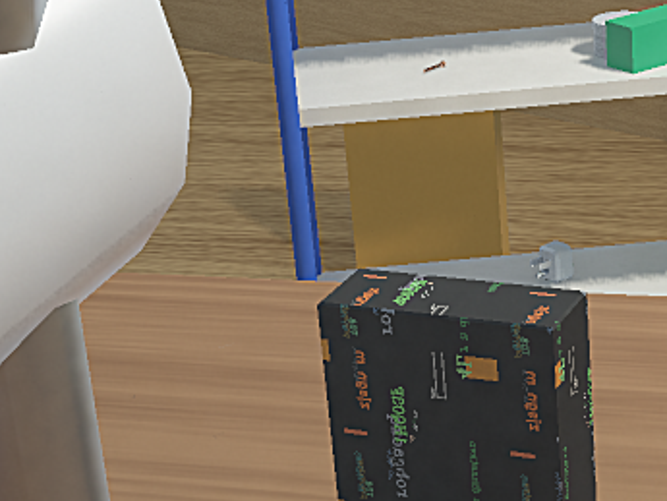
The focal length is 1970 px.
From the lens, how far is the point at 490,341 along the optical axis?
55.1cm

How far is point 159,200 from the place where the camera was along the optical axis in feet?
1.507

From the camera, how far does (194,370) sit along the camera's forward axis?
0.746 metres

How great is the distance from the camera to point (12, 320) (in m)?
0.400

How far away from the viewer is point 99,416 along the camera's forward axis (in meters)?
0.716

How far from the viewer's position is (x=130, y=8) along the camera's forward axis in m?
0.445
